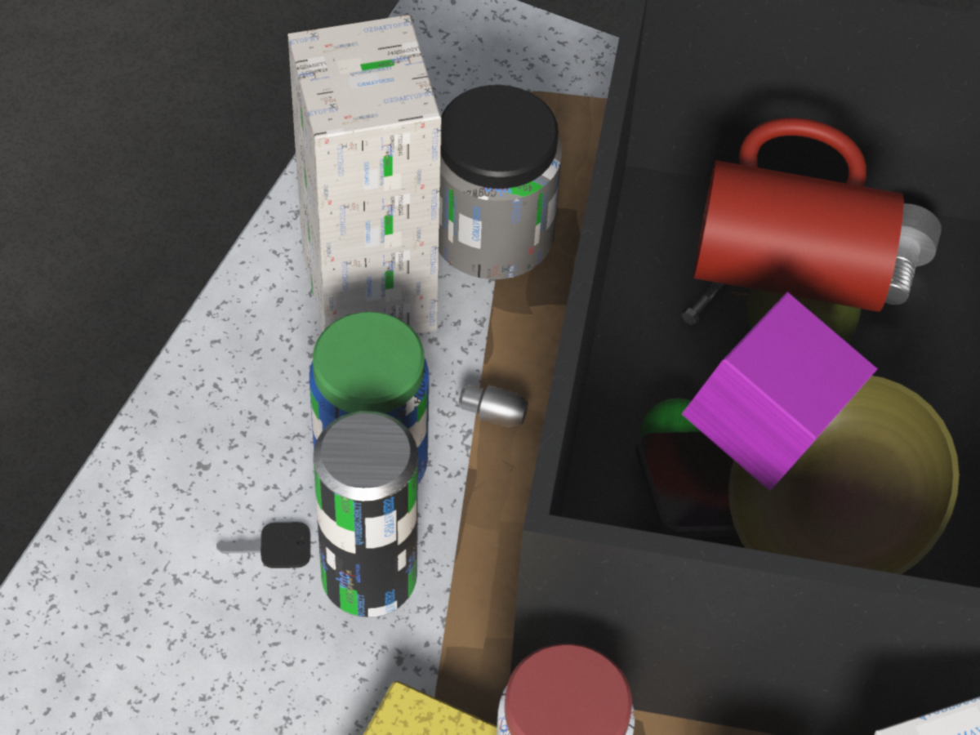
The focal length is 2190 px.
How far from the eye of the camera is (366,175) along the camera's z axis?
117.6cm

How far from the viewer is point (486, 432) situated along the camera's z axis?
50.07 inches

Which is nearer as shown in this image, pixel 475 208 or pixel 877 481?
pixel 877 481

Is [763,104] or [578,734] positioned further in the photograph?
[763,104]

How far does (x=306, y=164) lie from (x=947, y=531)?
1.363 feet

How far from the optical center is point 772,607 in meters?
1.058

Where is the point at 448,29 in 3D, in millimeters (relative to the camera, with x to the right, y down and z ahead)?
(-27, -223, 1449)

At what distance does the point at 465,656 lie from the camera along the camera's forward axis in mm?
1191

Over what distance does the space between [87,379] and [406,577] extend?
973 millimetres

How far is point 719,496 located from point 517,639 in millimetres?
141

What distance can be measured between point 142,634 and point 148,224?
3.455ft

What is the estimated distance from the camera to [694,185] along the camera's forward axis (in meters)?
1.376

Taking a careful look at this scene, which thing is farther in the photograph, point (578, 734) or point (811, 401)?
point (811, 401)

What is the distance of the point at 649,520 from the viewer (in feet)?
4.064

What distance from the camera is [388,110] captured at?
1152 mm

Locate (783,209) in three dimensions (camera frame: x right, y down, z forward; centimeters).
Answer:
(16.0, -8.6, 119.3)

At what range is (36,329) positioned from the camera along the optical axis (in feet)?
6.954
